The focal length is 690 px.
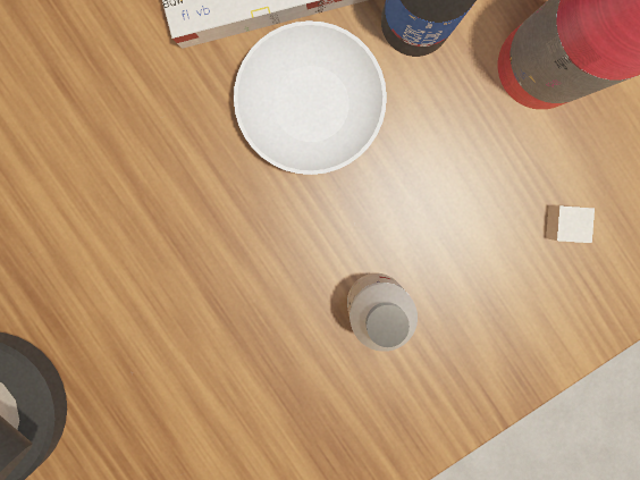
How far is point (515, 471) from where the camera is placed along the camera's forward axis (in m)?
1.336

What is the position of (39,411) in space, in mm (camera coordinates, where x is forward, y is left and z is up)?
(566, 227, -139)

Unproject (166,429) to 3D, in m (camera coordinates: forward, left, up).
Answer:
(0.602, 0.133, -0.163)

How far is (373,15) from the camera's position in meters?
0.578

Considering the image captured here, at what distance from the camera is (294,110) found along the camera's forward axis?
580 millimetres

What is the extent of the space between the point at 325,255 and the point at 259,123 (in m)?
0.125

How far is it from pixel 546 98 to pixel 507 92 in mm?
55

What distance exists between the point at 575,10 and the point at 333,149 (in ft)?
0.757

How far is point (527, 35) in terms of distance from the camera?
0.495 meters

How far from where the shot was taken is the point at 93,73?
1.913 ft

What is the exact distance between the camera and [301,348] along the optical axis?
59.7 centimetres

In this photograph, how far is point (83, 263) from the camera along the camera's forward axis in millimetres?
594

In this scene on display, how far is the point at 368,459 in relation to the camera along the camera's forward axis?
0.602 meters
